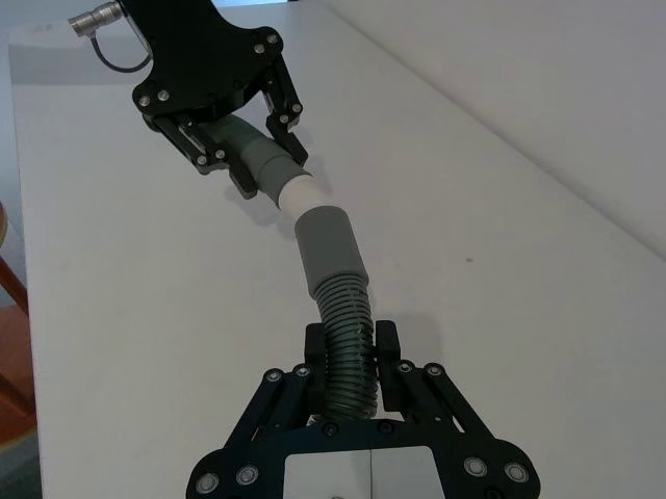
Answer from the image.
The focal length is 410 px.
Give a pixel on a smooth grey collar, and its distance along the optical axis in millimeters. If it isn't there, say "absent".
x=328, y=244, 177 millimetres
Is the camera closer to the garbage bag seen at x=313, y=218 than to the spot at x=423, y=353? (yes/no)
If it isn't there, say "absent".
absent
